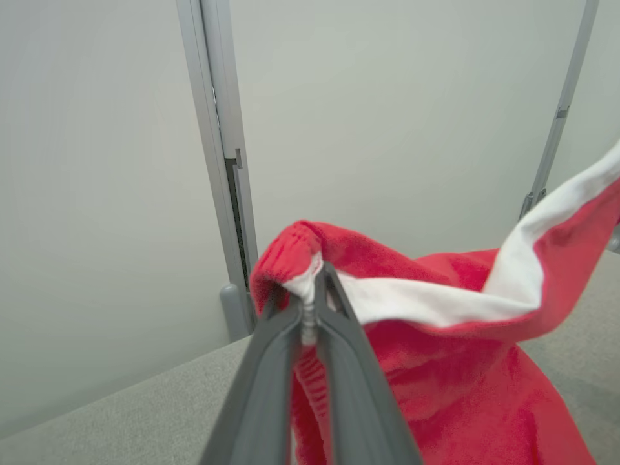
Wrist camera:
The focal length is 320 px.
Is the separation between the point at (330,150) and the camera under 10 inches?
No
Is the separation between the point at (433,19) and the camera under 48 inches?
Yes
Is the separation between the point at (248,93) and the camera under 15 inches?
No
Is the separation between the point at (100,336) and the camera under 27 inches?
Yes
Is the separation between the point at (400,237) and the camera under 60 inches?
Yes
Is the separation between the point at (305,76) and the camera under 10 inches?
No
